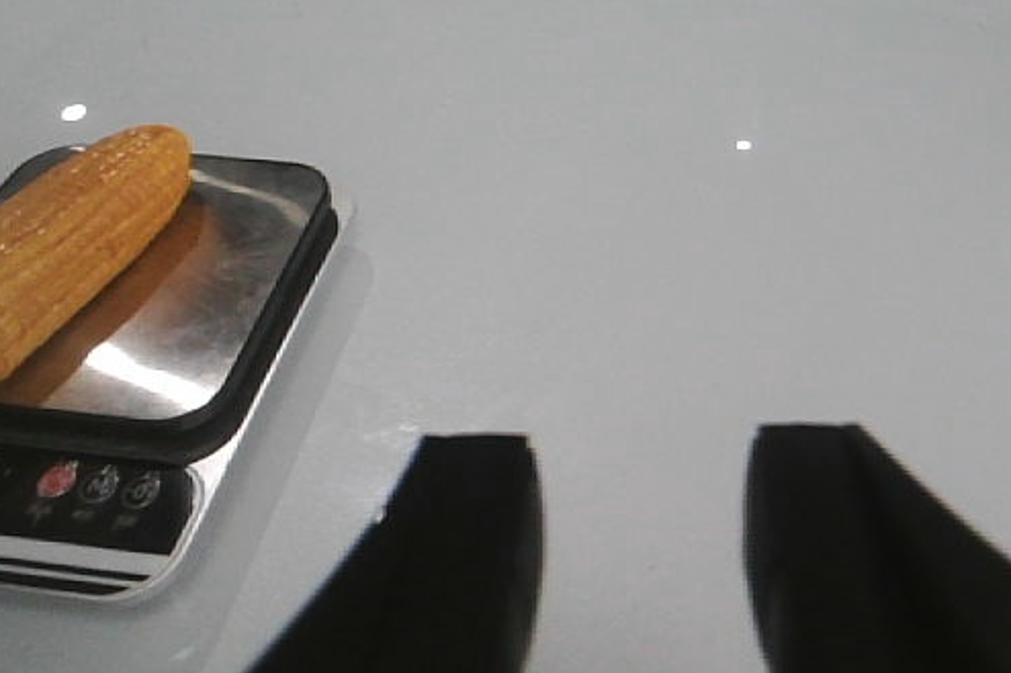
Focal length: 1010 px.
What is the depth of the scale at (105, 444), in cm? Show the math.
Real size ≈ 7.8 cm
Edges: (58, 333), (249, 423)
Size in pixels = √((249 − 58)² + (423 − 333)²) = 211 px
Distance from the camera = focal length × real size ÷ size in pixels = 1010 × 7.8 ÷ 211 = 37.3 cm
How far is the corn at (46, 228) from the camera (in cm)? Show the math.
Real size ≈ 4.4 cm
Edges: (16, 195), (101, 289)
Size in pixels = √((101 − 16)² + (289 − 195)²) = 127 px
Distance from the camera = focal length × real size ÷ size in pixels = 1010 × 4.4 ÷ 127 = 35.0 cm
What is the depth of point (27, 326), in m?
0.343
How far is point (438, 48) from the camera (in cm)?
58.8
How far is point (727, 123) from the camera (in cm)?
53.7
